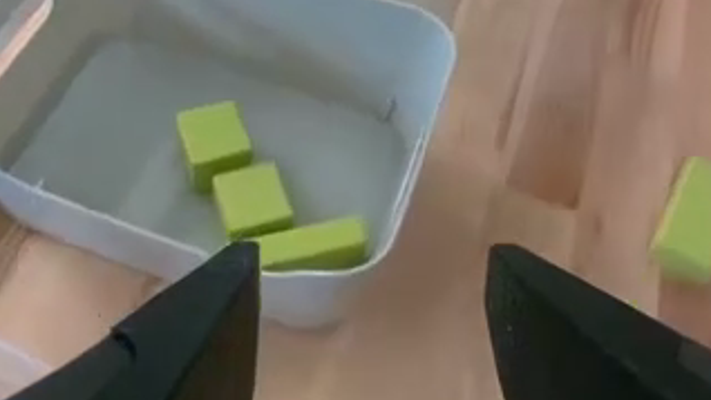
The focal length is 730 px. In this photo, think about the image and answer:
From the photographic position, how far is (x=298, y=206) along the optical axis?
359 mm

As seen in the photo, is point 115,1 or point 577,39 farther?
point 577,39

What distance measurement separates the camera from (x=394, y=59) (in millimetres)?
351

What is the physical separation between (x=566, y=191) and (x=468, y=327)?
0.10m

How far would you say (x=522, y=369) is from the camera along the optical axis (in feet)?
0.32

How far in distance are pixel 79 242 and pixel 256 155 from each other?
0.10 metres

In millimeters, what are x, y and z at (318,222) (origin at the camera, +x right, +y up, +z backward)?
(-19, -11, -356)

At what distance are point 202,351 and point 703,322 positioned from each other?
340 mm

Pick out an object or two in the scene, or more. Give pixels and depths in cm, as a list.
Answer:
- bins [372, 27]: 34.0 cm

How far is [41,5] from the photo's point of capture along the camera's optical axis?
0.34 meters

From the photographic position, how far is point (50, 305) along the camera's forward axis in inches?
12.70

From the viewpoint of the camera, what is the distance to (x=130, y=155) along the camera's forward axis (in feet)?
1.19

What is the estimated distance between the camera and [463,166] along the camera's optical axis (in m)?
0.39

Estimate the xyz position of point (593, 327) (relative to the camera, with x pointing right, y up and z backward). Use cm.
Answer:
(2.6, -1.4, -8.1)

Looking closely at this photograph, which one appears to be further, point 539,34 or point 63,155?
point 539,34

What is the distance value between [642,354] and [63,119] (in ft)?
1.14

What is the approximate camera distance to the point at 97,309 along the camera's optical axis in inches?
12.78

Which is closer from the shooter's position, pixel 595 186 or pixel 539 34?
pixel 595 186
